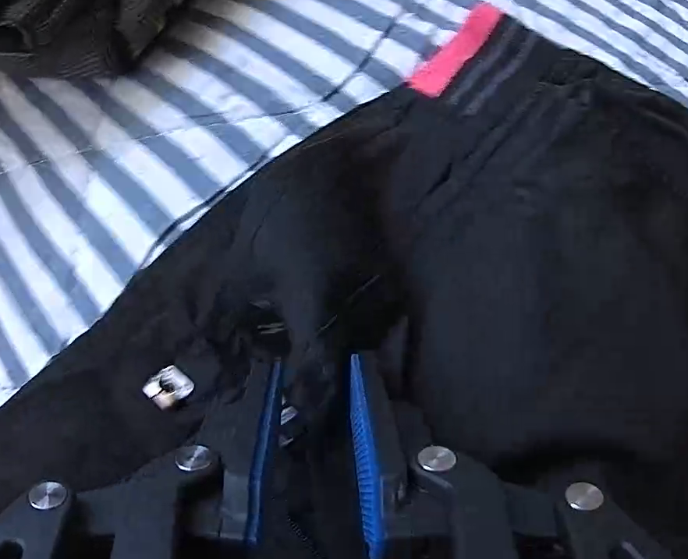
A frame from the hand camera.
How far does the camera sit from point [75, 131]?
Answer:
around 7.5 in
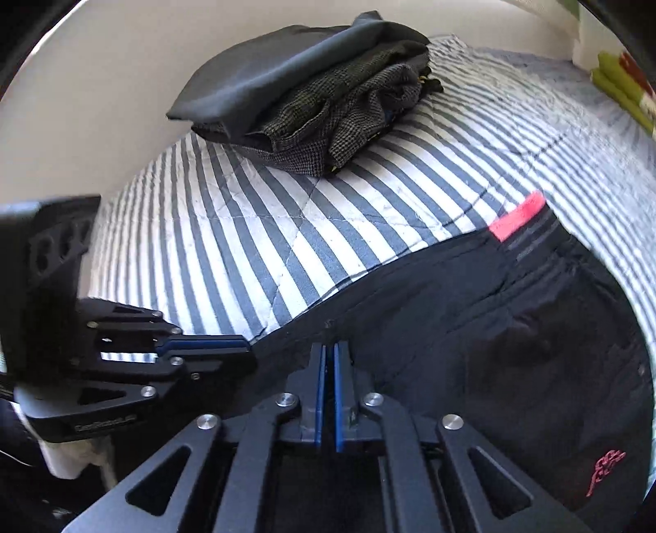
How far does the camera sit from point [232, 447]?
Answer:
around 2.4 in
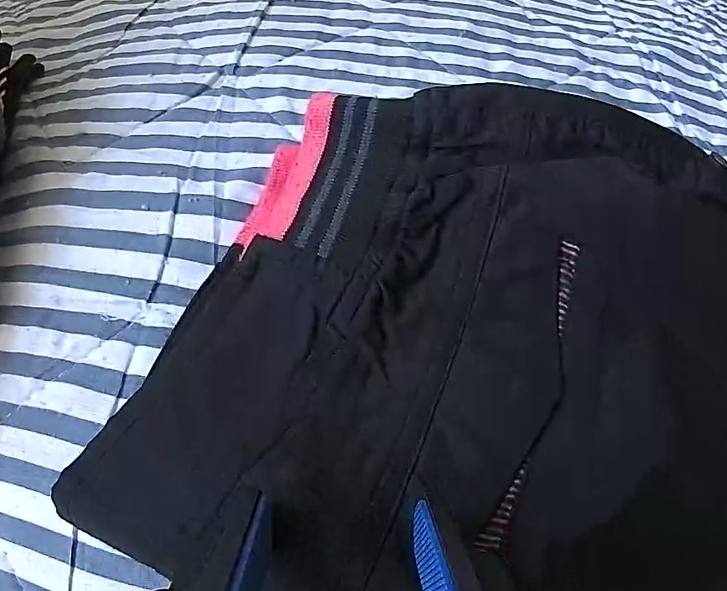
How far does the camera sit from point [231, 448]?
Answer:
around 5.6 in
